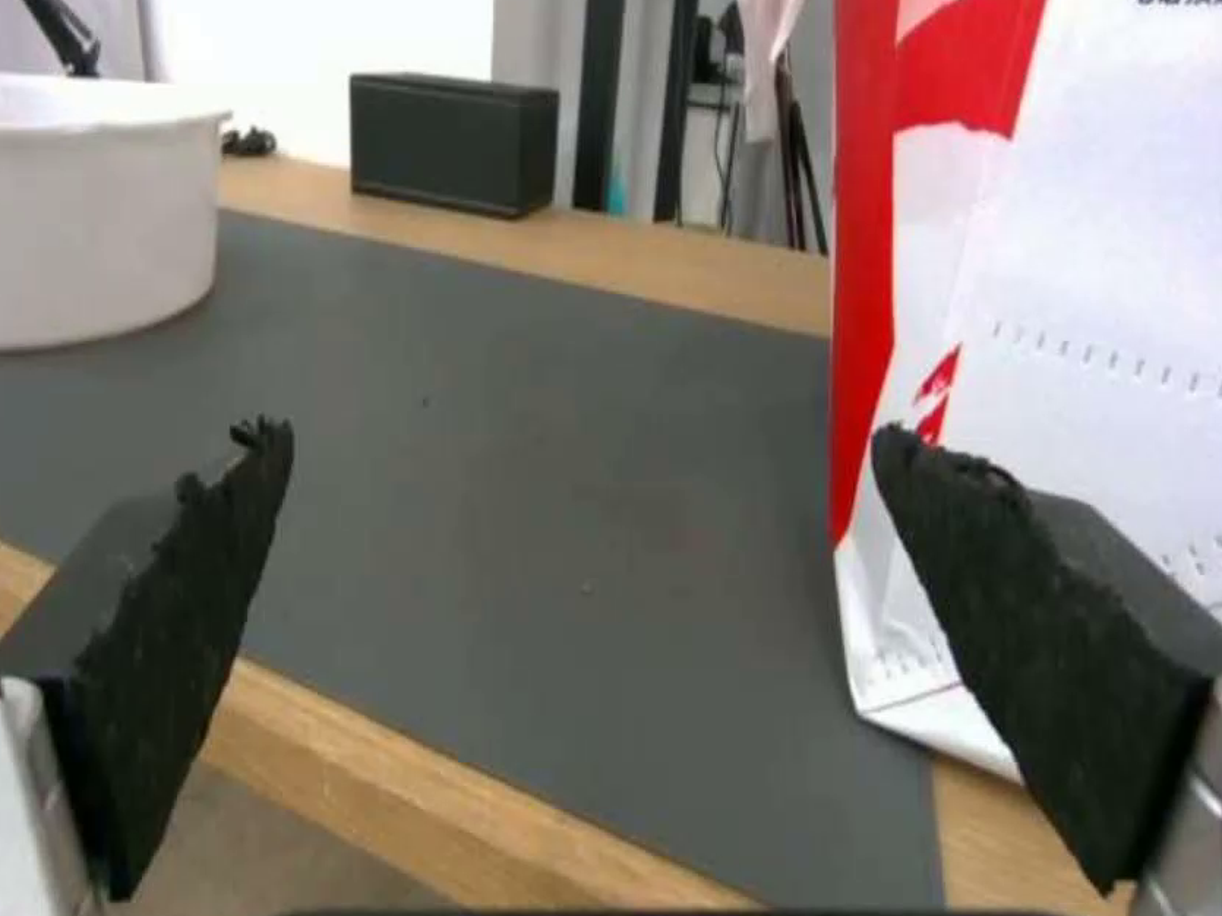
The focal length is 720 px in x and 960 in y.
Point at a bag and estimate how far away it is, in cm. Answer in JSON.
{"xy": [1033, 68], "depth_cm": 18.2}
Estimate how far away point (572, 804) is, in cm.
21.6
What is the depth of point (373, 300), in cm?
53.0
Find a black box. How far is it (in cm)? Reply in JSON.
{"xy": [438, 141], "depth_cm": 75.0}
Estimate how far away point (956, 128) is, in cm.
19.5
